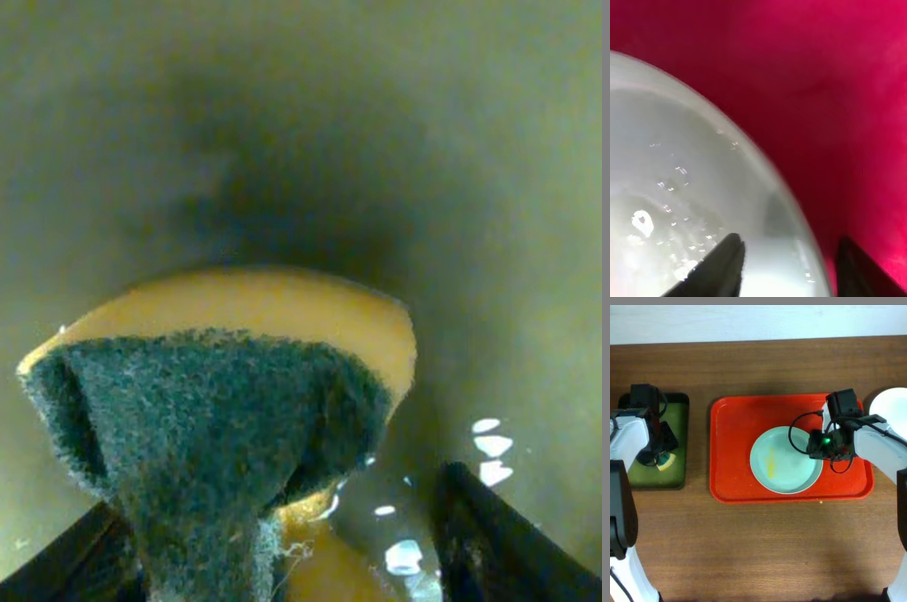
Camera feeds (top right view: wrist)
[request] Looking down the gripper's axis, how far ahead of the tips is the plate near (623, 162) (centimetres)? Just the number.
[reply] 2.7
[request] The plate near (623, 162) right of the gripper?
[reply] No.
